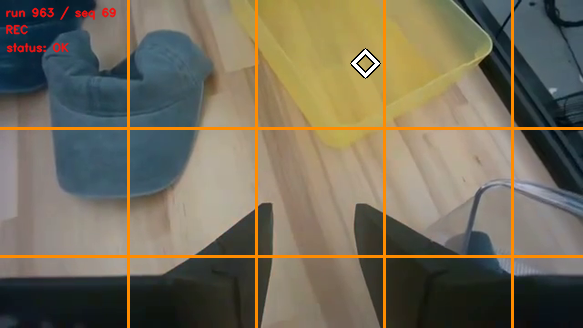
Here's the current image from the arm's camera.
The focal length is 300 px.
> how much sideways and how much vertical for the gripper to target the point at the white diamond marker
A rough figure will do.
Right 8 centimetres, then up 5 centimetres
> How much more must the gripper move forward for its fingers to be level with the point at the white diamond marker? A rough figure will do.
Approx. 28 centimetres
